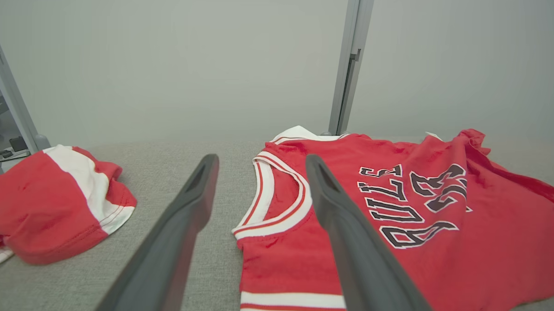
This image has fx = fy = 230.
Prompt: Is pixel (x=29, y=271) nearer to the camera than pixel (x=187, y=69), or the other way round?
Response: pixel (x=29, y=271)

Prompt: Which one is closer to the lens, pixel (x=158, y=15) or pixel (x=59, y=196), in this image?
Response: pixel (x=59, y=196)

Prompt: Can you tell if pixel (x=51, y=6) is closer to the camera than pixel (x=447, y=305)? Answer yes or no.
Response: No

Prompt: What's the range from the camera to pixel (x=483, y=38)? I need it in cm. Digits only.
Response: 64.2

